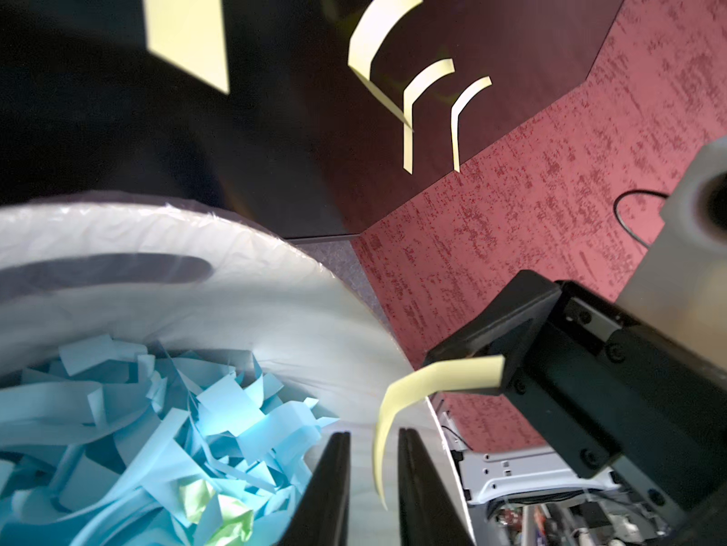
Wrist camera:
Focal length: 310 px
how much do we shift the wrist sideways to center the fingers on the yellow strip @ (x=479, y=84)
(in millimeters) Use a full sentence.
Answer:
Compared with the fingertips, the yellow strip @ (x=479, y=84) sits off to the side by 80 millimeters right.
Compute the distance along the gripper's forward axis from the finger tips to the yellow strip @ (x=479, y=84). (in millimeters) Use a full sentence.
Answer:
Only counting the approach direction, the yellow strip @ (x=479, y=84) is forward of the fingertip plane by 207 millimeters.
